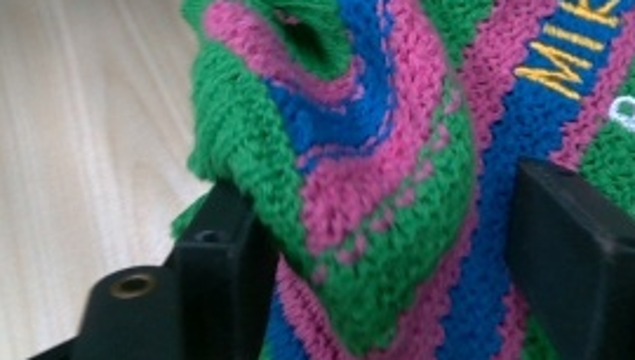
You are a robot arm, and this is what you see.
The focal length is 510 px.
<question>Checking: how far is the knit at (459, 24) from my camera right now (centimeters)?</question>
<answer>~10.2cm.</answer>
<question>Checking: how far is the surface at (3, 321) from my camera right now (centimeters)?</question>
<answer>~16.2cm.</answer>
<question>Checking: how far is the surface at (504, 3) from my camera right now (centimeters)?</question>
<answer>~10.2cm.</answer>
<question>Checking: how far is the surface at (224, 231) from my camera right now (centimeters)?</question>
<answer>~7.3cm.</answer>
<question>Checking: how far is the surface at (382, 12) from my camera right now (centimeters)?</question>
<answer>~8.9cm.</answer>
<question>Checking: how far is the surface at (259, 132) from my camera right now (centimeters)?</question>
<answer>~8.4cm.</answer>
